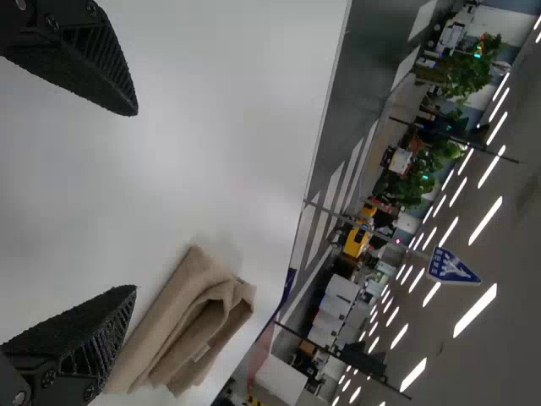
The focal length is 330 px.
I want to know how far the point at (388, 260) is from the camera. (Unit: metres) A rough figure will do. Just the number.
9.6
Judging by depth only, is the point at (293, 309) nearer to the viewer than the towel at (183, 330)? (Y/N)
N
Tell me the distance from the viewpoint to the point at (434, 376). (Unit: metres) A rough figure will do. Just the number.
5.2
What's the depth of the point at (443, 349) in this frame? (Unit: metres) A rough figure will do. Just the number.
5.3
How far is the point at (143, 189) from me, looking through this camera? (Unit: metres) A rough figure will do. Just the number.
0.3
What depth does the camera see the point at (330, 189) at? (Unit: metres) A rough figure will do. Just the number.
5.1
